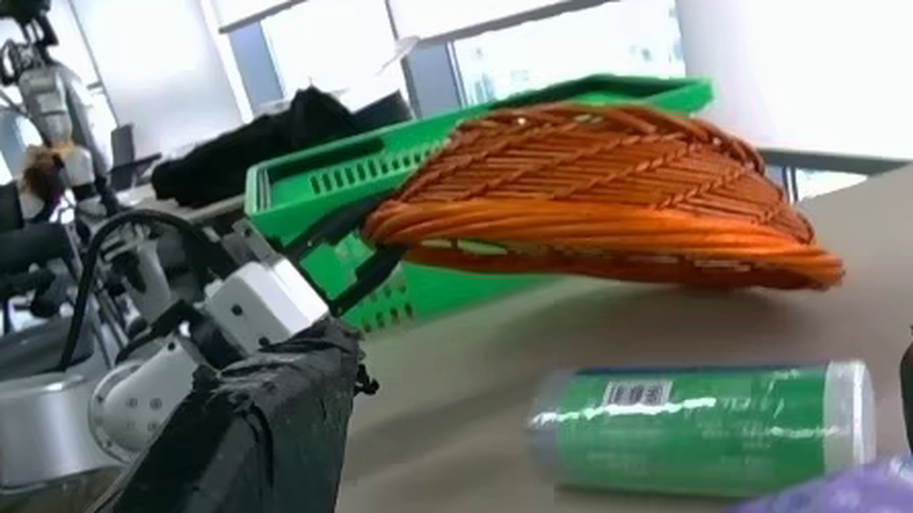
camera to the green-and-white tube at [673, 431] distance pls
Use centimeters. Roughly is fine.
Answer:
33 cm
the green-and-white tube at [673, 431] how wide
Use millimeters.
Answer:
50 mm
